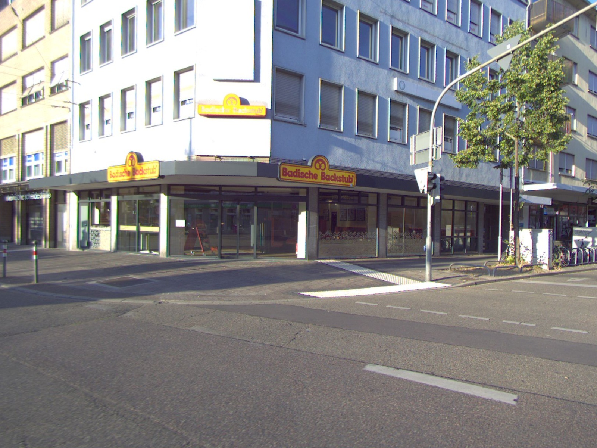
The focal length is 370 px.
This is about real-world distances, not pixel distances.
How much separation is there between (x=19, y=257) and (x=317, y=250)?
1246cm

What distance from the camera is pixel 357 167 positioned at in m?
15.0

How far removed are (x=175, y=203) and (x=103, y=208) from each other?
582 centimetres

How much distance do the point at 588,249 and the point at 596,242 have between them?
2285 mm

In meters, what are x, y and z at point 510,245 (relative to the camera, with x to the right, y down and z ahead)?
(7.99, 0.76, 13.32)

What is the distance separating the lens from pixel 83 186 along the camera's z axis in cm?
1607

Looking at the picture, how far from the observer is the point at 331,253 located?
574 inches

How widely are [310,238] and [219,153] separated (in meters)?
4.41

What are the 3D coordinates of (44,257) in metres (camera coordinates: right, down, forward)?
(-10.08, 1.30, 15.32)

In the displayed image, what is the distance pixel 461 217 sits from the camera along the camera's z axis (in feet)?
65.3

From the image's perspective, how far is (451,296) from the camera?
8031 millimetres

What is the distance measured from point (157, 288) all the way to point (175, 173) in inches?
143

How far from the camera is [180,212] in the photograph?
14661 mm

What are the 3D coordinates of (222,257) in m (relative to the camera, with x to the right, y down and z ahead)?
(-2.81, 1.21, 13.93)

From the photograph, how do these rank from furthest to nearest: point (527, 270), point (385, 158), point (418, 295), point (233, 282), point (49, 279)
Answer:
1. point (385, 158)
2. point (527, 270)
3. point (49, 279)
4. point (233, 282)
5. point (418, 295)

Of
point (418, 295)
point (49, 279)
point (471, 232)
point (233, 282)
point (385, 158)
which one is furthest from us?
point (471, 232)

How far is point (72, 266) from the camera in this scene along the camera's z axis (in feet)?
40.3

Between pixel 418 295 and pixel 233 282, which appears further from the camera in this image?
pixel 233 282

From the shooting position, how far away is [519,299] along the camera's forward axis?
299 inches

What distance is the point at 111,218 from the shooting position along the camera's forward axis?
16.2 m

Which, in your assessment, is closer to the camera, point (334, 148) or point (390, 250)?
point (334, 148)

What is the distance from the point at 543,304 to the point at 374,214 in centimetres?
879

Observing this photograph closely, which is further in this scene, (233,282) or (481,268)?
(481,268)
